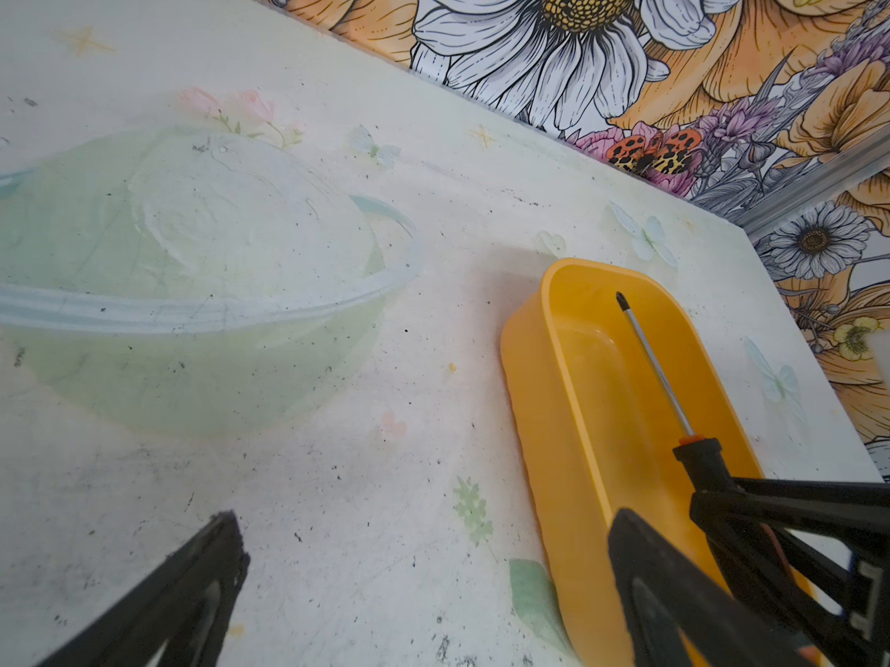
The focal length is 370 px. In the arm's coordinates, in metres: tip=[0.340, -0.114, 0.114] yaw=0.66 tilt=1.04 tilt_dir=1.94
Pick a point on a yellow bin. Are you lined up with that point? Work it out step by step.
Yellow bin: pixel (594, 418)
Where the gripper would land, going straight down: (335, 539)
Gap right in the image ~ 0.195 m
Gap up in the image ~ 0.078 m
Image right, in the arm's axes = (cos(yaw), sin(yaw)) = (cos(0.66), sin(0.66)) = (0.790, 0.613)
Image up, in the arm's axes = (-sin(yaw), cos(yaw)) = (-0.613, 0.790)
Move = gap right * image right + gap up * image up = 0.195 * (0.790, 0.613) + 0.078 * (-0.613, 0.790) = (0.106, 0.181) m
New position = tip + move = (0.340, -0.114) + (0.106, 0.181) = (0.446, 0.067) m
Distance to move = sqrt(0.106**2 + 0.181**2) = 0.210 m
Lined up (within 0.02 m)? 0.210 >= 0.02, so no
